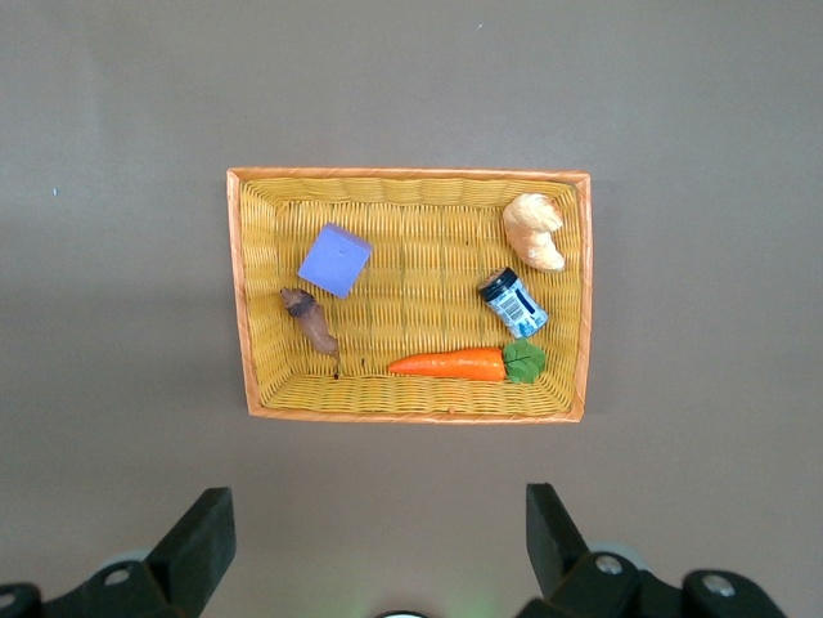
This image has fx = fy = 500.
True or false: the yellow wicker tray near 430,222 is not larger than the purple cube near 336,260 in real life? false
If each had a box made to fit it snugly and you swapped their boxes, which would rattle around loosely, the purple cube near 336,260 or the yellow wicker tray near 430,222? the purple cube
